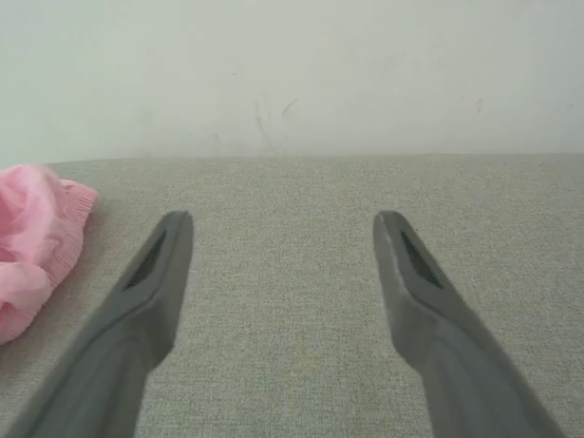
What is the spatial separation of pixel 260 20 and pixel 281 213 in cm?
25.6

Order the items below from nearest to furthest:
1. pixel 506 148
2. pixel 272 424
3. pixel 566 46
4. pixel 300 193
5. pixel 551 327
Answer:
pixel 272 424 → pixel 551 327 → pixel 300 193 → pixel 566 46 → pixel 506 148

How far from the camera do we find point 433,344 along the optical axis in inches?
2.99

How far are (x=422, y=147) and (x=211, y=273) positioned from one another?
1.215ft

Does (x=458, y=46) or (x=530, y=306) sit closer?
(x=530, y=306)

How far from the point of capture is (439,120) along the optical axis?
1.837ft

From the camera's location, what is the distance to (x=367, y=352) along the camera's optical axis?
0.26 meters

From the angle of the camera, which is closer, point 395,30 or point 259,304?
point 259,304

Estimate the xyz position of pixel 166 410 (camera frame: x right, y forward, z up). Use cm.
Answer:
(-6.3, 23.9, -9.6)

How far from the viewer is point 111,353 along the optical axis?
0.07m

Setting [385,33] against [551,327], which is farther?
[385,33]

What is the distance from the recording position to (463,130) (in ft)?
1.85

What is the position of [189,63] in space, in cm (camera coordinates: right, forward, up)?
(-12.1, 54.0, 18.4)

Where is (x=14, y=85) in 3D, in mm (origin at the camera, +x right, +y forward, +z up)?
(-348, 572, 168)

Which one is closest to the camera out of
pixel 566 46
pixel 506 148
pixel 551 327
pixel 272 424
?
pixel 272 424

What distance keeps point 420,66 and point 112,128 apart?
15.53 inches

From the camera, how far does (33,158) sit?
642 mm

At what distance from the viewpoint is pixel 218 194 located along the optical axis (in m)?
0.40

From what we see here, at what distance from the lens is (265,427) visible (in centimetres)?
22.8

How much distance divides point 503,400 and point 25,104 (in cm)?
66.6

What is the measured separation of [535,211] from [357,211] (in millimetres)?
134

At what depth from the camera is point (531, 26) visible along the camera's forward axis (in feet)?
1.58

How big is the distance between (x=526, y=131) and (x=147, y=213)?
456 millimetres
